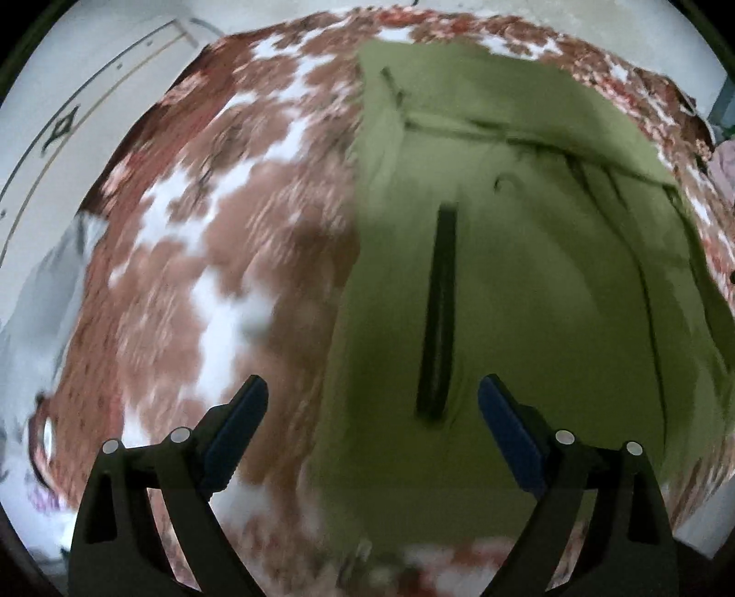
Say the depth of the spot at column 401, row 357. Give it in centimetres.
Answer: 20.1
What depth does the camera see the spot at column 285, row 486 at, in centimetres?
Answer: 17.4
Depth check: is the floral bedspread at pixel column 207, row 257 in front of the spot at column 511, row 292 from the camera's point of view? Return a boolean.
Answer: false
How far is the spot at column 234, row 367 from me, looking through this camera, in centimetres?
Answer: 21.7
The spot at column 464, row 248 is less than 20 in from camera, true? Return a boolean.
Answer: true
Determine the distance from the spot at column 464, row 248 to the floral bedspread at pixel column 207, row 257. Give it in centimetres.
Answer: 26.0
